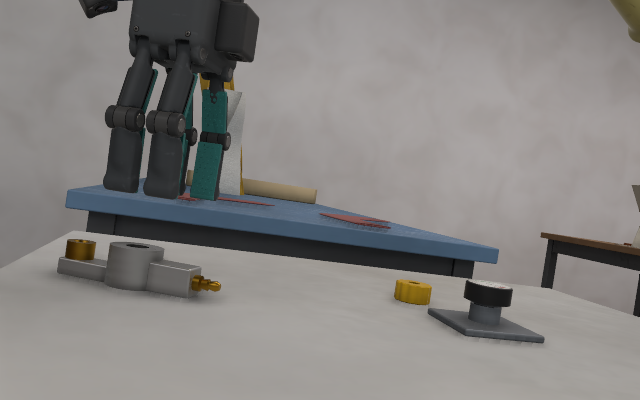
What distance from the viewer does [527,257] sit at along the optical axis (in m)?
4.133

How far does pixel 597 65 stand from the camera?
4.192 meters

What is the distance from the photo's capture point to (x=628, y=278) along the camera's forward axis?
4.351m

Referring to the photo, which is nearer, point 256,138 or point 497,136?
point 256,138

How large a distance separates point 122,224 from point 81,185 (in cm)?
276.9

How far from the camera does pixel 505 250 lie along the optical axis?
4.088m

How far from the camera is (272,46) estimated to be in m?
3.618

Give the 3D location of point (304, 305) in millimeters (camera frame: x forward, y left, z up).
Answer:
(448, 12, -85)

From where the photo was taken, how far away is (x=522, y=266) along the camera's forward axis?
4.127m

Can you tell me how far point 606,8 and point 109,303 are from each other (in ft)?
15.421

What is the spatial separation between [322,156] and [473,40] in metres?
1.373

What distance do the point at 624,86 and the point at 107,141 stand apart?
3751 millimetres

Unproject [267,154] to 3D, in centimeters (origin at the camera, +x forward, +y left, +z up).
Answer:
(364.5, 34.3, 29.7)

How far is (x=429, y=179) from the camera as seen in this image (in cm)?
392.0

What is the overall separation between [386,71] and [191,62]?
3.550 metres

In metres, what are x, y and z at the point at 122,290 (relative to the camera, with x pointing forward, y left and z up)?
(0.404, 0.143, -0.065)

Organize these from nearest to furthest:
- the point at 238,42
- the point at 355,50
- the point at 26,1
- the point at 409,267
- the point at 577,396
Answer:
the point at 577,396
the point at 238,42
the point at 409,267
the point at 26,1
the point at 355,50

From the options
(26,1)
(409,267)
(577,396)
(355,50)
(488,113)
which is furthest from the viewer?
(488,113)

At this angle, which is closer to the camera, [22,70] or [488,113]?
[22,70]

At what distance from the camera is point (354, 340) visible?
1.189 feet

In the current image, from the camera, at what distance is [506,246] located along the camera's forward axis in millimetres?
4088

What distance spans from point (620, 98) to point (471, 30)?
52.32 inches
